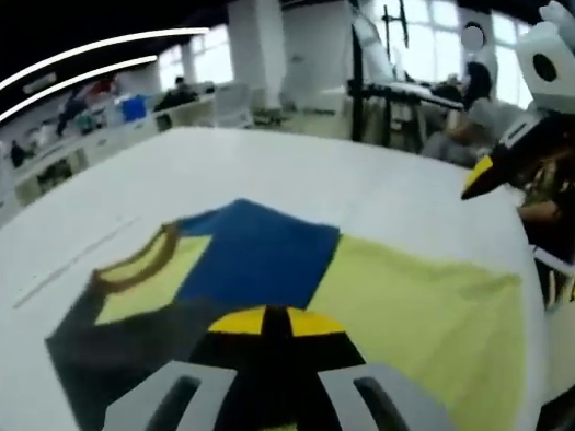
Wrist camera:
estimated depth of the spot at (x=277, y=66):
363.5 cm
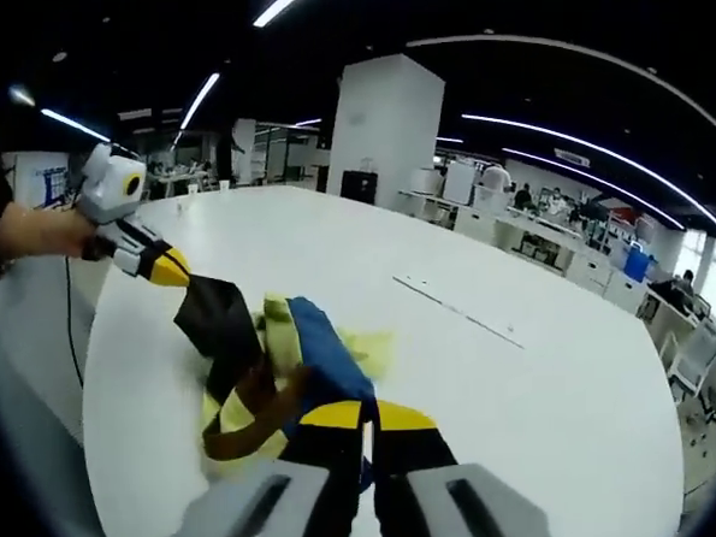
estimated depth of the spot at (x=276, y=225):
78.7 cm
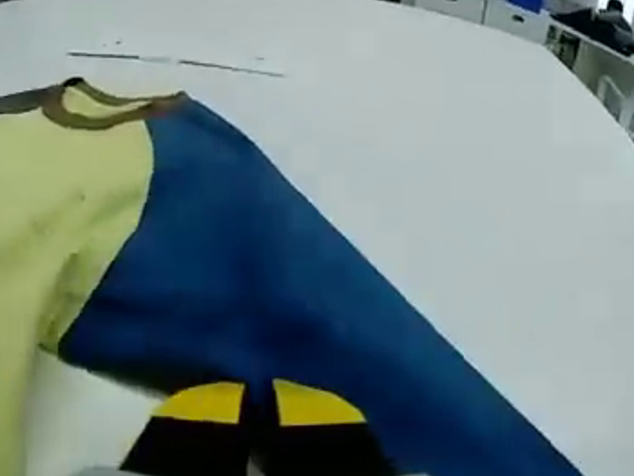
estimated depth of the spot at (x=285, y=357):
12.9 cm
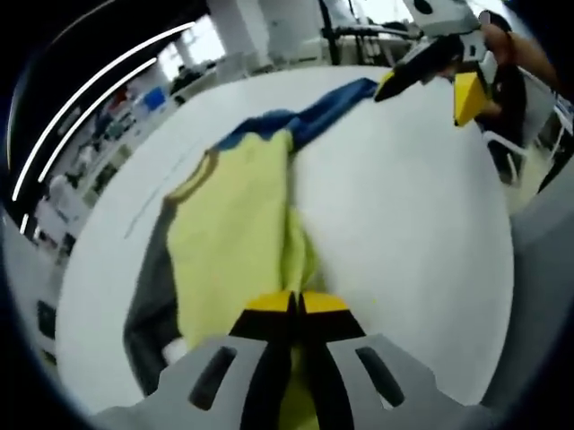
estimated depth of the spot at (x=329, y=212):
18.3 cm
